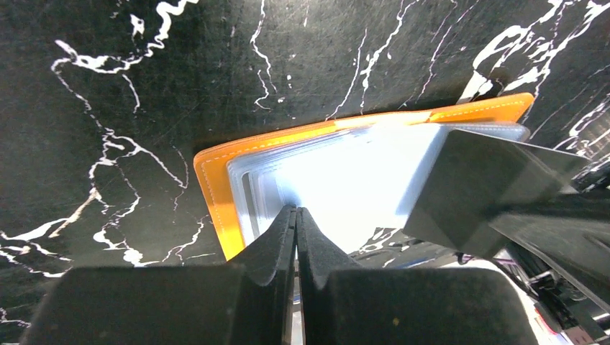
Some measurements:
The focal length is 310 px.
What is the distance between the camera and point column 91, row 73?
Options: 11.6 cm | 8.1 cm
8.1 cm
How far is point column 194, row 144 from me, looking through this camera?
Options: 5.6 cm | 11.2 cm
11.2 cm
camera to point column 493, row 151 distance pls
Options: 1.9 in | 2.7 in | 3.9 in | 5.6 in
5.6 in
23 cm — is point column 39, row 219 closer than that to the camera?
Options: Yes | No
Yes
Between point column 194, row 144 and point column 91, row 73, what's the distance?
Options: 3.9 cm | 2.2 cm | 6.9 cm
3.9 cm
